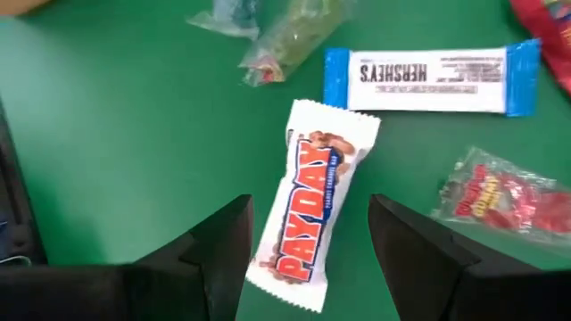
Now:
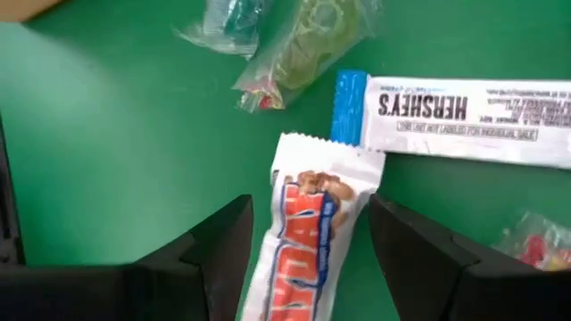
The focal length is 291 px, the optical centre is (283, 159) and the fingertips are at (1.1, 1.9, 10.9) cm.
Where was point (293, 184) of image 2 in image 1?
[306, 140]
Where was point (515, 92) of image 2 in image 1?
[460, 58]
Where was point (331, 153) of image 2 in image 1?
[337, 118]
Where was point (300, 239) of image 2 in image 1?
[310, 183]
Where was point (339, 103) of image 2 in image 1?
[328, 75]
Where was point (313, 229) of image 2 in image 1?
[321, 176]
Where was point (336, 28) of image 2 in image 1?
[323, 13]
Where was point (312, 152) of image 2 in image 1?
[321, 116]
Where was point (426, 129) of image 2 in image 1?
[398, 90]
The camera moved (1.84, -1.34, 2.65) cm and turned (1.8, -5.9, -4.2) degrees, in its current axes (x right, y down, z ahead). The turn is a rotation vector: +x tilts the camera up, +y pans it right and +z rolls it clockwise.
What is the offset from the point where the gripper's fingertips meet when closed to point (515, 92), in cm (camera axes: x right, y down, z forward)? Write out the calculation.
Same point in image 1: (460, 58)
Lens distortion: small
Corrected for the turn = (460, 58) rotated by (-1.8, 5.9, 4.2) degrees = (509, 76)
Parallax in y = 76 − 92 = -16 px
Pixels from centre = 76 − 159 = -83 px
Depth = (focal length × move down − pixels from centre × move ahead) / parallax = (291 × (-1.34) − (-83) × 2.65) / (-16) = (-389.94 − (-219.95)) / (-16) = -169.99 / (-16) = 10.6 cm
Right of the camera ≈ 8.6 cm
Down from the camera ≈ -2.5 cm
Offset = (right, down, depth) − fingertips = (8.6, -2.5, 10.6) − (1.1, 1.9, 10.9) = (7.5, -4.4, -0.3) cm
If I closed now, would that point be between the fingertips? no
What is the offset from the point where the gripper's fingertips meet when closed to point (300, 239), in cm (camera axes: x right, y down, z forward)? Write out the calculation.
Same point in image 1: (310, 183)
Lens distortion: small
Corrected for the turn = (310, 183) rotated by (-1.8, 5.9, 4.2) degrees = (339, 196)
Parallax in y = 196 − 239 = -43 px
Pixels from centre = 196 − 159 = 37 px
Depth = (focal length × move down − pixels from centre × move ahead) / parallax = (291 × (-1.34) − 37 × 2.65) / (-43) = (-389.94 − 98.05) / (-43) = -487.99 / (-43) = 11.3 cm
Right of the camera = (x − centre x) × depth / focal length = (300 − 283) × 11.3 / 291 = 0.7 cm
Down from the camera = (y − centre y) × depth / focal length = (239 − 159) × 11.3 / 291 = 3.1 cm
Offset = (right, down, depth) − fingertips = (0.7, 3.1, 11.3) − (1.1, 1.9, 10.9) = (-0.4, 1.2, 0.4) cm
If I closed now, would that point be between the fingertips? maybe
